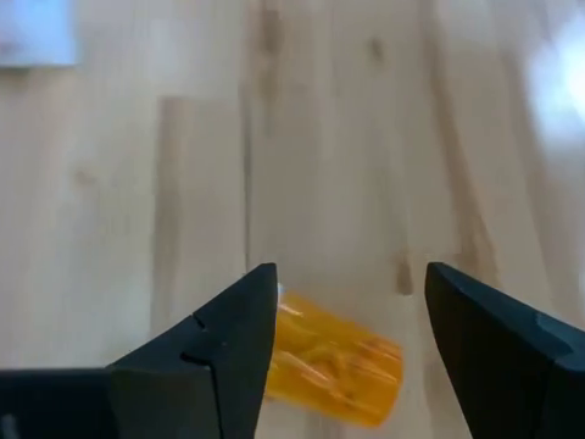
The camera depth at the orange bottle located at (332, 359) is 7.0 inches.
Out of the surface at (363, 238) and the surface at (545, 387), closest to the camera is the surface at (545, 387).
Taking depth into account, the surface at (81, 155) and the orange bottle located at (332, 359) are 6.1 inches apart.
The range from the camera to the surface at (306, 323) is 7.2 inches.
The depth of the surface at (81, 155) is 7.9 inches.
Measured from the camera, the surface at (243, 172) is 8.3 inches away.
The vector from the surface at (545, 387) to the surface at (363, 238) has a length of 6.1 inches.
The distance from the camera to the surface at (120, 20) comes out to 8.8 inches.
